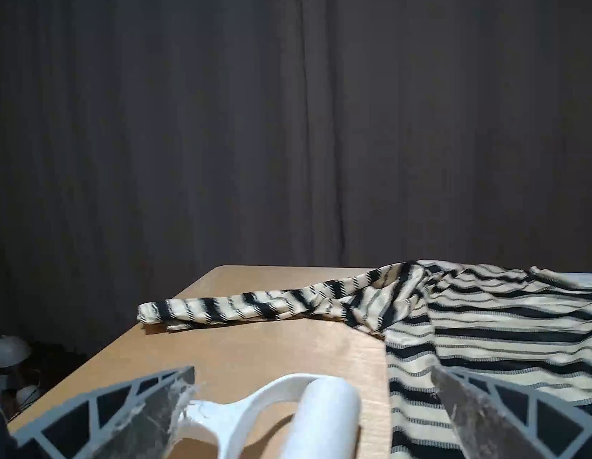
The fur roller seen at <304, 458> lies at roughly 17 cm from the camera.
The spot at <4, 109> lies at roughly 146 cm from the camera.
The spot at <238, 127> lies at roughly 116 cm from the camera.
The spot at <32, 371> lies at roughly 142 cm from the camera.
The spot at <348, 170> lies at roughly 111 cm from the camera.
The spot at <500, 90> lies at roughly 94 cm from the camera.
